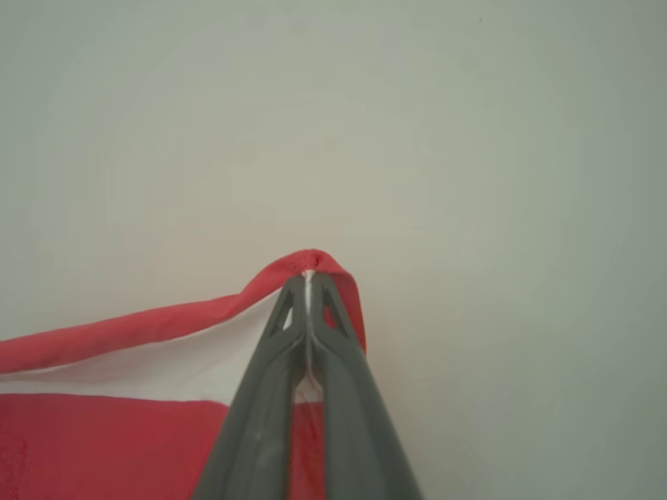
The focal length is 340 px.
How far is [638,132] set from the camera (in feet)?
0.674

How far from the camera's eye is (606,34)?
0.205 m

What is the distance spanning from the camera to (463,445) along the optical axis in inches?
9.25

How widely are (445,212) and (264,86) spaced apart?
0.498ft

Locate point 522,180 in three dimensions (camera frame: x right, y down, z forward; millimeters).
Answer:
(119, -44, 221)

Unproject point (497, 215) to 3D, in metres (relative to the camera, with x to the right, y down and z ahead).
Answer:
(0.106, -0.022, 0.225)

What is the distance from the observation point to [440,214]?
0.233 metres

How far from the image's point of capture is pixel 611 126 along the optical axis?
208 millimetres

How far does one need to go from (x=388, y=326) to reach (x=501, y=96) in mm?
166

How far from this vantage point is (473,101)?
22.2 centimetres

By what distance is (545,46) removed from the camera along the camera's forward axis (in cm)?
20.6

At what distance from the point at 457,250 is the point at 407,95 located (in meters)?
0.106

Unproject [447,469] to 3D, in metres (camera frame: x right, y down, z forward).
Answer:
(0.083, 0.160, 0.236)

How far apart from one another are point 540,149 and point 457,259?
0.272 feet

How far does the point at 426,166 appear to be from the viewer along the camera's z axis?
0.232 meters

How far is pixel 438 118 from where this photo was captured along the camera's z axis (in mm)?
227

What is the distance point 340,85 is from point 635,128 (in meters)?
0.180

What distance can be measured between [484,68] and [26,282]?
418 millimetres
